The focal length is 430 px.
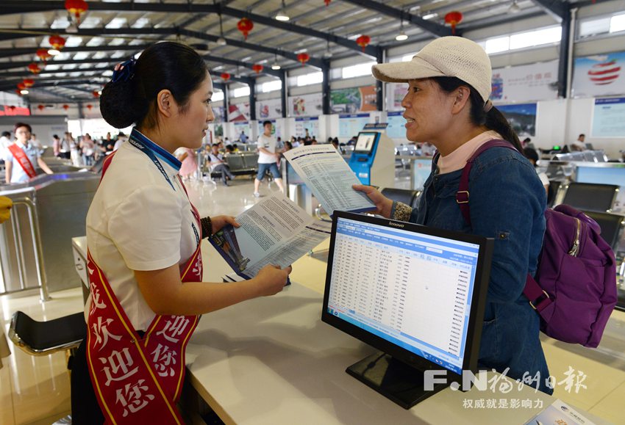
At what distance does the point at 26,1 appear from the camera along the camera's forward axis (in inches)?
374

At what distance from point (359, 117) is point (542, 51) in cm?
718

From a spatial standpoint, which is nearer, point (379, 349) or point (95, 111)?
point (379, 349)

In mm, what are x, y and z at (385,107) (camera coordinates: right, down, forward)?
(2810, -4038, 16469)

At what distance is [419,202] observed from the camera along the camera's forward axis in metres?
1.38

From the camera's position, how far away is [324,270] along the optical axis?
4.16 m

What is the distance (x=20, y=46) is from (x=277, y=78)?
1097 cm

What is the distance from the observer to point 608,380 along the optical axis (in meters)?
2.42

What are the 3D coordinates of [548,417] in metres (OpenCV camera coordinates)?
(0.49, 0.42, 0.88)

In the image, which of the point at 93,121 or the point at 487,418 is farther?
the point at 93,121

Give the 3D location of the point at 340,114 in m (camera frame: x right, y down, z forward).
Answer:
(1.18, -4.21, 18.31)

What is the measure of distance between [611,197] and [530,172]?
299 cm

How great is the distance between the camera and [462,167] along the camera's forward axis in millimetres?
1132

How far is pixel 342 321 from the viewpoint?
1119mm

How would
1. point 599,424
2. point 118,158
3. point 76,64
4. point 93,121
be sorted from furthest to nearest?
point 93,121 > point 76,64 > point 118,158 > point 599,424

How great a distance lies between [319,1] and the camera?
11727 millimetres

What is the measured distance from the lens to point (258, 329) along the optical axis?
1.38 meters

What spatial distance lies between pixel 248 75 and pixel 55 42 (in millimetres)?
13942

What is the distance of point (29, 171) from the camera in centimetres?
577

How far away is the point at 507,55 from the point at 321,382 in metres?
14.0

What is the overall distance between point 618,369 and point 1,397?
139 inches

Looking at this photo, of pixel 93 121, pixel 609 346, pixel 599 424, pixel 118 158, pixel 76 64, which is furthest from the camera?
pixel 93 121

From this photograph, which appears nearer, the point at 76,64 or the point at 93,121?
the point at 76,64
